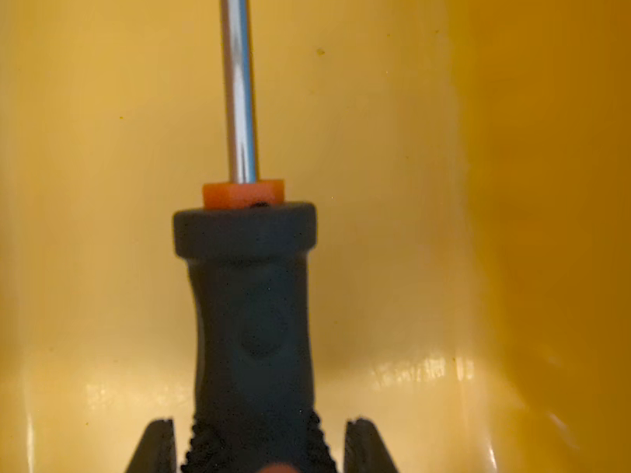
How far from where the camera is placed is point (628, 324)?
0.105 m

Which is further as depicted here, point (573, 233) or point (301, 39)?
point (301, 39)

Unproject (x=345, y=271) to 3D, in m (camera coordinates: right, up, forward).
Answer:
(0.008, -0.008, 0.153)

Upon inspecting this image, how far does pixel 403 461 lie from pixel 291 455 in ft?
0.266

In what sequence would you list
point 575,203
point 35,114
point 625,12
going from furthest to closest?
point 35,114 > point 575,203 > point 625,12

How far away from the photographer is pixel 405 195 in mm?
152

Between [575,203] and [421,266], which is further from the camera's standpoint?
[421,266]

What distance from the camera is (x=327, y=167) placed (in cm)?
15.0

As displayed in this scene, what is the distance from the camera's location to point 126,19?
0.463 feet

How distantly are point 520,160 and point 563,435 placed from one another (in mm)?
60

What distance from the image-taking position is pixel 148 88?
14.3 centimetres

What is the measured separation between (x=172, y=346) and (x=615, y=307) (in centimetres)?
10.7

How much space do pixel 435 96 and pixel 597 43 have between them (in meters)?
0.055

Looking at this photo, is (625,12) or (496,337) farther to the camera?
(496,337)

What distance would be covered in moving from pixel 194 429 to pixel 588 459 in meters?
0.087

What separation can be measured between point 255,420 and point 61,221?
91 millimetres

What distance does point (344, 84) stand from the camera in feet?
0.487

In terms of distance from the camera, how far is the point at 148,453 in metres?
0.081

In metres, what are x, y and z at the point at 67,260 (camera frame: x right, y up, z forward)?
(-0.070, -0.006, 0.145)

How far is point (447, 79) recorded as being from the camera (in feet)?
0.487

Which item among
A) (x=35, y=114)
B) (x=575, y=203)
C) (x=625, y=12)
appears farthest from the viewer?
(x=35, y=114)

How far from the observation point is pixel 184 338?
15.0 cm

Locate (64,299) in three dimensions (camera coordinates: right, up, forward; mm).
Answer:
(-71, -16, 146)
